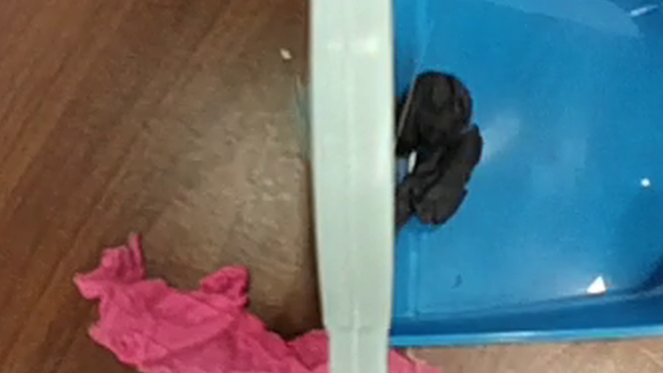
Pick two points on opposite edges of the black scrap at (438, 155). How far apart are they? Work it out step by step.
True size ≈ 4.0 cm
Edges: (436, 223), (442, 72)
Size in the image = √((442 - 436)² + (223 - 72)²) = 151 px
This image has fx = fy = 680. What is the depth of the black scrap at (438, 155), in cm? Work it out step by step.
Distance = focal length × true size / size in the image = 680 × 4.0 / 151 = 18.0 cm
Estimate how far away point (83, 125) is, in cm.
18.8
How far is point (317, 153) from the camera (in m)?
0.081
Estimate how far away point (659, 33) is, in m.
0.202
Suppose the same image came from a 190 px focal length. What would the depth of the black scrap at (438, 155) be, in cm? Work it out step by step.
Distance = focal length × true size / size in the image = 190 × 4.0 / 151 = 5.0 cm
